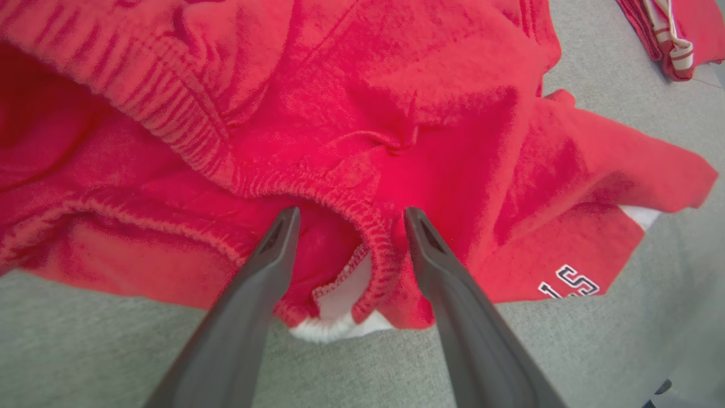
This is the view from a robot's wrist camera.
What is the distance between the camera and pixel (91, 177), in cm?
9.4
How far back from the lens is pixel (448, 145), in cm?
11.9
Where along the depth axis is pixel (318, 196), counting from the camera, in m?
0.102
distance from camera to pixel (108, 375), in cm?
9.5
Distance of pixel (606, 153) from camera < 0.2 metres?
yes
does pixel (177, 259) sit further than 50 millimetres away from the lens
yes
